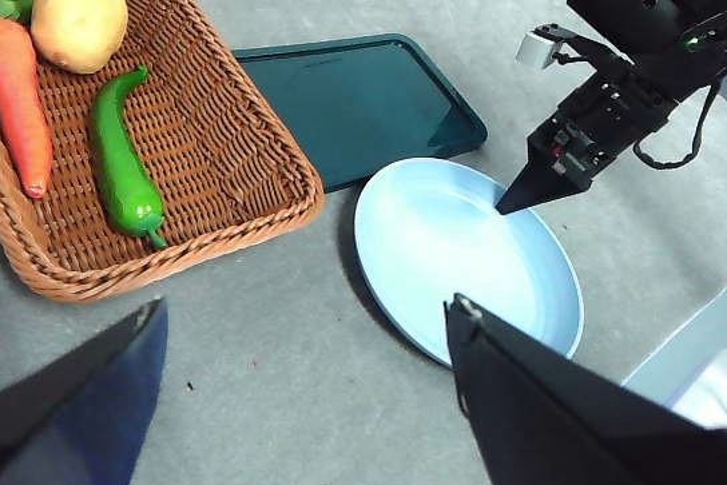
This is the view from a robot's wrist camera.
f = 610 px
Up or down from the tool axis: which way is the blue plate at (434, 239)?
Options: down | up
down
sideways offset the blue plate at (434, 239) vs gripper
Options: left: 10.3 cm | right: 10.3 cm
right: 10.3 cm
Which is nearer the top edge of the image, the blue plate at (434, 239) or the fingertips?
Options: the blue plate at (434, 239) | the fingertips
the blue plate at (434, 239)
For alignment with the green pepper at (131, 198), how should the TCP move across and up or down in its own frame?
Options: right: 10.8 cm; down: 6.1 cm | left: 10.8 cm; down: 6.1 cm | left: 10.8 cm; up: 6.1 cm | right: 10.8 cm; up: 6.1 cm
left: 10.8 cm; down: 6.1 cm
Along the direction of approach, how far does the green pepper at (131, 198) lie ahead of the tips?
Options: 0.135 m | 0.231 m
0.231 m
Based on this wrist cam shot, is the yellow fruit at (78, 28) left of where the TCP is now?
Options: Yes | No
Yes
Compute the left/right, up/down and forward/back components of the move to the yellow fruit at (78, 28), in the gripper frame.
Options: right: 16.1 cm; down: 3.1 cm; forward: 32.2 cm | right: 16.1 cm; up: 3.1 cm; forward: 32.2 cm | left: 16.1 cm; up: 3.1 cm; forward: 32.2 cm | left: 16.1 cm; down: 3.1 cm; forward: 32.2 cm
left: 16.1 cm; up: 3.1 cm; forward: 32.2 cm
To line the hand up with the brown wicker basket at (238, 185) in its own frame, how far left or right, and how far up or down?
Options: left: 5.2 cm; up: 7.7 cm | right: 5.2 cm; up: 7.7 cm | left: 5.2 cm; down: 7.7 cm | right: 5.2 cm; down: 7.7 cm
left: 5.2 cm; down: 7.7 cm
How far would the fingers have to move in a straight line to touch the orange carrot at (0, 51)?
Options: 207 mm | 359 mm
359 mm
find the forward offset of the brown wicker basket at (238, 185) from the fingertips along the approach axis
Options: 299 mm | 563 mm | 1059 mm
299 mm
